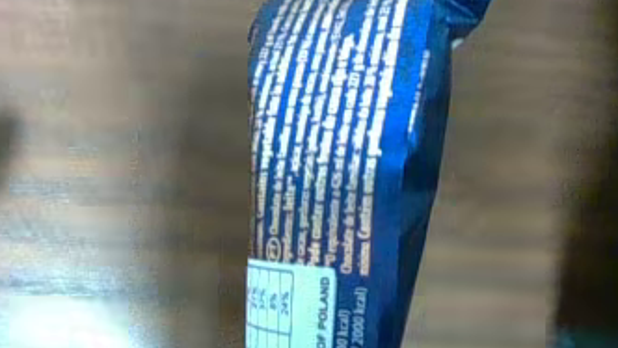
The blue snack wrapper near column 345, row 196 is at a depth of 7 cm.
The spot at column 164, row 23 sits 14 cm from the camera.
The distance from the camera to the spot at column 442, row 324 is 14 cm.
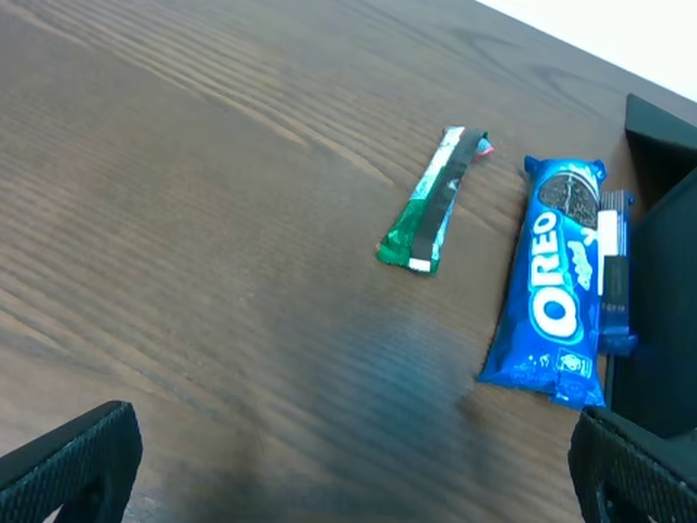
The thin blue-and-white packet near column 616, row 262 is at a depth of 28 cm.
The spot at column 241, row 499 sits 18 cm from the camera.
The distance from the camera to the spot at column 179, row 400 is 20 cm.
